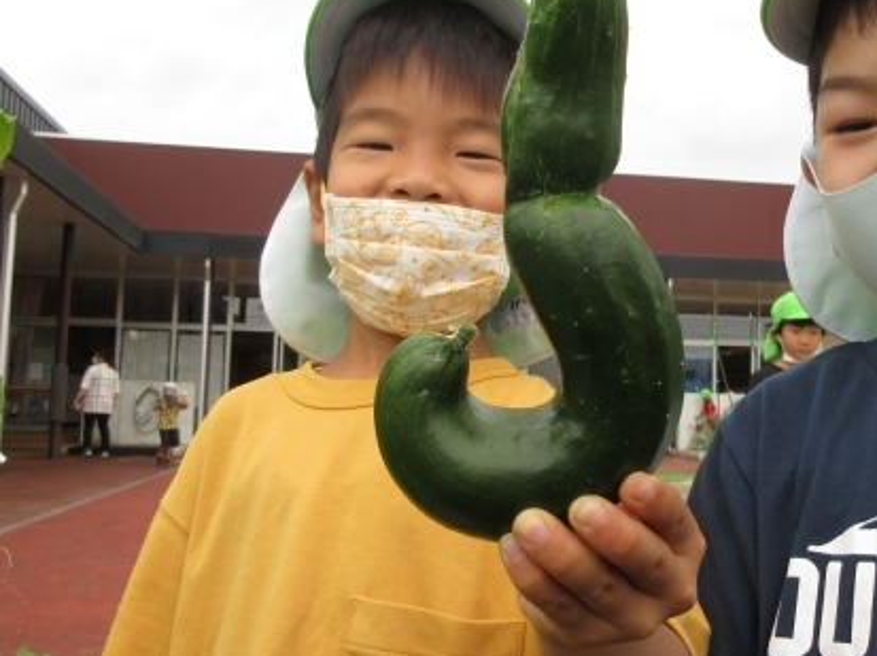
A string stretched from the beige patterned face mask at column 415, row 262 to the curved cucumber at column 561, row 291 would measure 199 mm.
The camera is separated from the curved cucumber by 490 mm.
